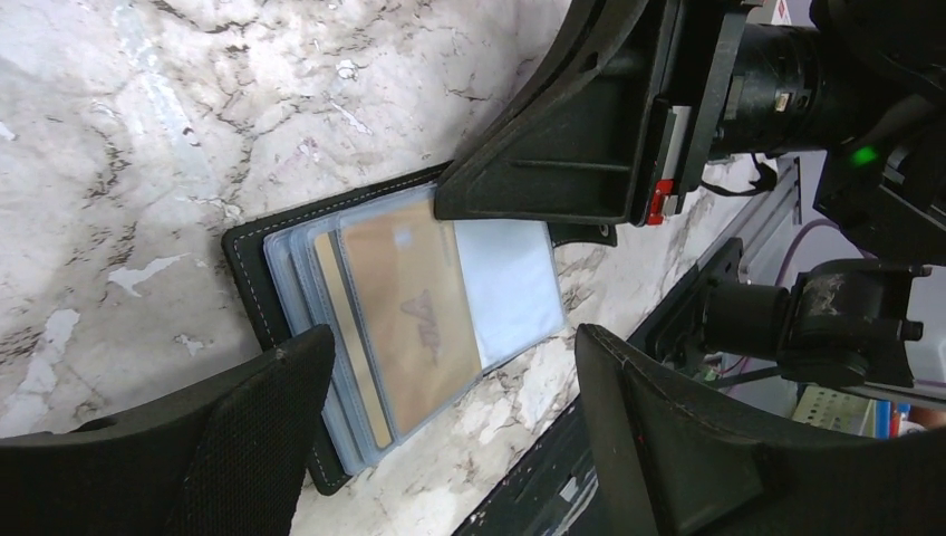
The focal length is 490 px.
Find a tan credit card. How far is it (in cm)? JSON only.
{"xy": [402, 254], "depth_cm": 18.9}
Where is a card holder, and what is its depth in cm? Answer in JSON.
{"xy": [261, 270], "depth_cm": 15.7}
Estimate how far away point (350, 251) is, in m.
0.171
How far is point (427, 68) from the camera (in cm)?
20.3
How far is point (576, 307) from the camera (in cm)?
30.0
